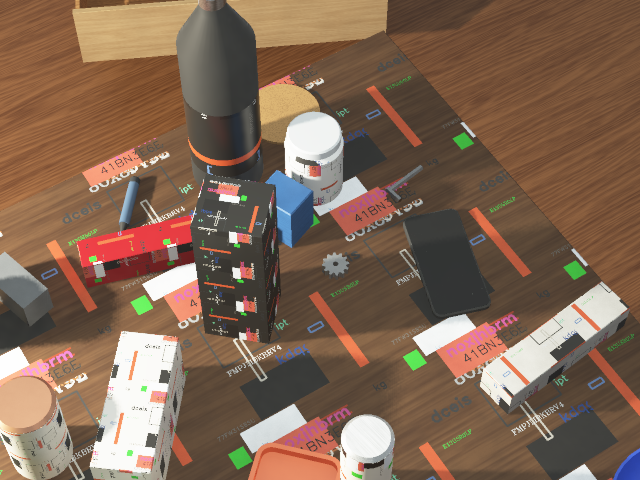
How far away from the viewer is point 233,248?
1412 mm

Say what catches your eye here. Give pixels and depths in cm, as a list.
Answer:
- box (554, 347): 151.4 cm
- block (22, 291): 155.8 cm

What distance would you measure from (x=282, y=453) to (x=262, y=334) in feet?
0.467

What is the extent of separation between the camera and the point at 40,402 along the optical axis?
1.388 meters

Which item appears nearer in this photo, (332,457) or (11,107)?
(332,457)

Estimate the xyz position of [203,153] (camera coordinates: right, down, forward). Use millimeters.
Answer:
(-138, -102, 1620)

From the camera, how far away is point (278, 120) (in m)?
1.743

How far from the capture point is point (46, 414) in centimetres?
138.0

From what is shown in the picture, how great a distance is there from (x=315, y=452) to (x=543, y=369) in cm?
26.5

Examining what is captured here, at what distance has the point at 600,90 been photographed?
2982mm

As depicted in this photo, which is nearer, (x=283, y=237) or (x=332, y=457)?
(x=332, y=457)

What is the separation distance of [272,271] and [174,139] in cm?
31.1

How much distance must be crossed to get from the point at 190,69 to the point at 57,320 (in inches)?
13.12

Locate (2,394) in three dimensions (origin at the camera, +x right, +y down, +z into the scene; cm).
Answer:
(-32.2, 15.7, 139.3)

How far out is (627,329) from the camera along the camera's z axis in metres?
1.575

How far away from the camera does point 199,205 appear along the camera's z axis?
140.7 centimetres

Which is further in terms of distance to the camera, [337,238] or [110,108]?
[110,108]

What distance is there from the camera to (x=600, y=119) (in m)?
2.936
